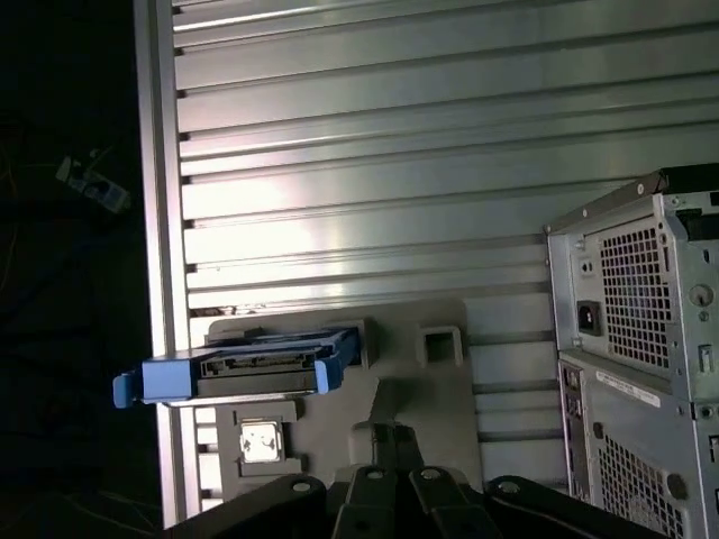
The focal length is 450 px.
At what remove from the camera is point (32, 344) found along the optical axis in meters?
1.28

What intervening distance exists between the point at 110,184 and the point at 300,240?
113.8 cm

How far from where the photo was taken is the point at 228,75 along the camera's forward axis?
39.6 centimetres

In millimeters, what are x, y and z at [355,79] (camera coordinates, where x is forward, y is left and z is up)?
(384, 3, 170)

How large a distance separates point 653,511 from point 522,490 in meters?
0.18

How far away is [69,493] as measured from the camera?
1277 millimetres

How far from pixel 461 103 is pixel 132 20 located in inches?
53.18

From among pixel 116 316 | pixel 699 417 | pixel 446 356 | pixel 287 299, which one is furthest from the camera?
pixel 116 316

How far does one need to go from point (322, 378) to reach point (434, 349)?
16.1cm

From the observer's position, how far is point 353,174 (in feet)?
1.25

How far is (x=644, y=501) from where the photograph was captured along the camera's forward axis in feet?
0.76

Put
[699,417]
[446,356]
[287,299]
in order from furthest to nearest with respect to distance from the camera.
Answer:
[287,299]
[446,356]
[699,417]

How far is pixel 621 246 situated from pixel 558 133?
0.14 meters

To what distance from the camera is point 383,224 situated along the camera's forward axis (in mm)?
377

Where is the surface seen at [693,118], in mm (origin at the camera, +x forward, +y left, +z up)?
(353, -269, 126)

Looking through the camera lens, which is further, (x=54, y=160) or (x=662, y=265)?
(x=54, y=160)

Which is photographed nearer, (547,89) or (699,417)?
(699,417)

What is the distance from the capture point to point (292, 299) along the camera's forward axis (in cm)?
38.4

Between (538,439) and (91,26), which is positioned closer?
(538,439)

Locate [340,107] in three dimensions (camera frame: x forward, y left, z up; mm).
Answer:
(384, 16, 146)

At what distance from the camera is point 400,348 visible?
0.37 m

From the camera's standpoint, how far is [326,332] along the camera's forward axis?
334mm

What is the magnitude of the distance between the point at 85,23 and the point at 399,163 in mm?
1424
